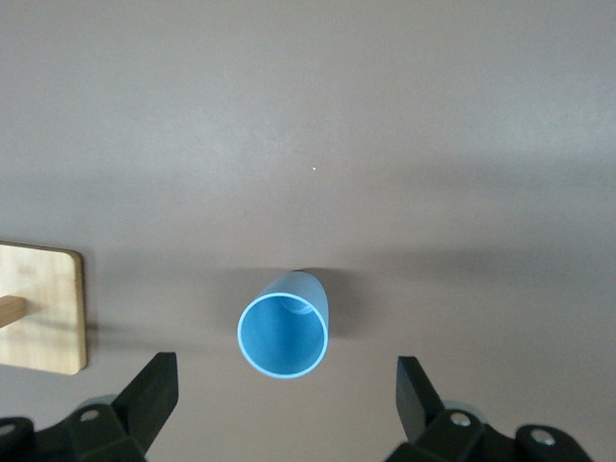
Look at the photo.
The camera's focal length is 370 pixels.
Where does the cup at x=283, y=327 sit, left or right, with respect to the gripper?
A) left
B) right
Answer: A)
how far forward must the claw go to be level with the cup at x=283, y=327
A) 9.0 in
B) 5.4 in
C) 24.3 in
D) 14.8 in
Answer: A)
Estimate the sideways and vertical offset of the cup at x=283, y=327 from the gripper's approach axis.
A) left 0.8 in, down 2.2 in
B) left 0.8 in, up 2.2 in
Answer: A)
